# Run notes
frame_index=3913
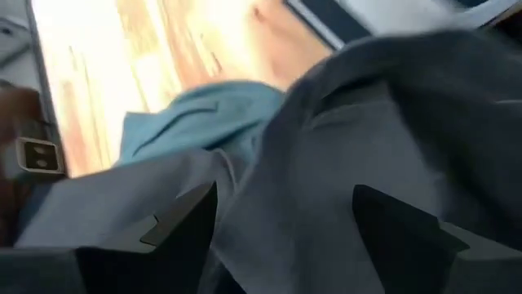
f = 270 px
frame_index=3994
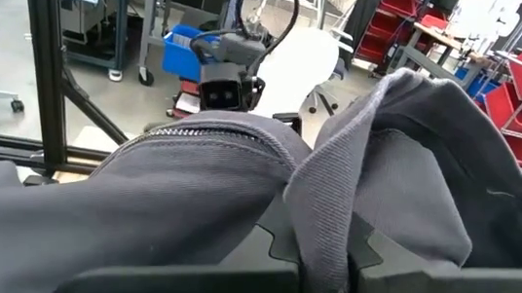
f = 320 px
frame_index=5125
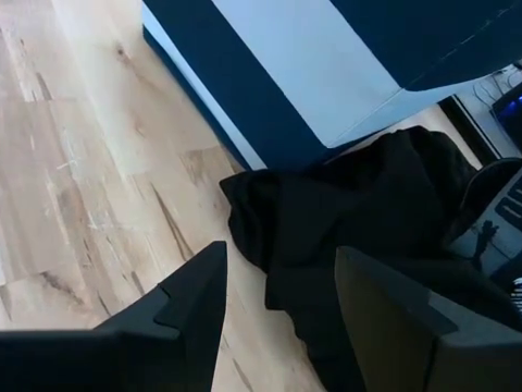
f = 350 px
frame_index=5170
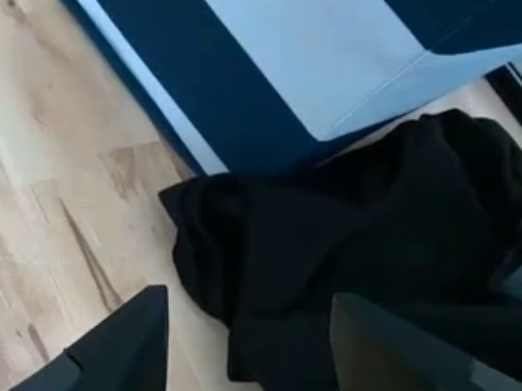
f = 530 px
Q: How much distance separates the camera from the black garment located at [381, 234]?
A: It's about 0.246m away.
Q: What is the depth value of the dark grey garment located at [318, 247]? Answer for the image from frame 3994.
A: Somewhere near 0.066m.
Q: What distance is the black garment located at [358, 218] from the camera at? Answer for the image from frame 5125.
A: Maybe 0.234m.
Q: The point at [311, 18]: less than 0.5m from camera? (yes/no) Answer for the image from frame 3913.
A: yes
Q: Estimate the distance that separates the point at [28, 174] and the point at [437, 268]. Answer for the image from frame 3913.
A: My estimate is 0.389m.
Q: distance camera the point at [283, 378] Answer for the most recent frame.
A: Depth: 0.215m.
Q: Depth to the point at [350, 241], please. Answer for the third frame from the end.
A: The point at [350, 241] sits about 0.067m away.
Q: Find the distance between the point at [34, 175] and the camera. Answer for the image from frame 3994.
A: The camera is 0.695m from the point at [34, 175].
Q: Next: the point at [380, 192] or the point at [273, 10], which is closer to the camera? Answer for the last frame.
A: The point at [273, 10] is nearer.
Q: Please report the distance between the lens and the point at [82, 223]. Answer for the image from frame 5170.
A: 0.256m, roughly.
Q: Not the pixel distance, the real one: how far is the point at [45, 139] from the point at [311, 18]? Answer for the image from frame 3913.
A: roughly 0.371m
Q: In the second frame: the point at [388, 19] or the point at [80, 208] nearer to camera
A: The point at [80, 208] sits closer.
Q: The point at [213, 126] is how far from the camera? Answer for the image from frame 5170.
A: Maybe 0.276m.
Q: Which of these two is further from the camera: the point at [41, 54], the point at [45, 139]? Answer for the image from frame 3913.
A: The farther one is the point at [41, 54].
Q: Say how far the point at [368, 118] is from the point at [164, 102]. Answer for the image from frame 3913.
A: Roughly 0.254m.
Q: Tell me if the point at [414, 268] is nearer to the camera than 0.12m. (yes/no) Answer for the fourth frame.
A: no
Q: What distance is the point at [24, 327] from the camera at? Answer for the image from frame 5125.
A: Approximately 0.189m.
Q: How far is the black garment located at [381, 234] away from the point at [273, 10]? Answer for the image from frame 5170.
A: Just about 0.108m.
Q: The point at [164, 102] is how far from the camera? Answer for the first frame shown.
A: Looks like 0.321m.
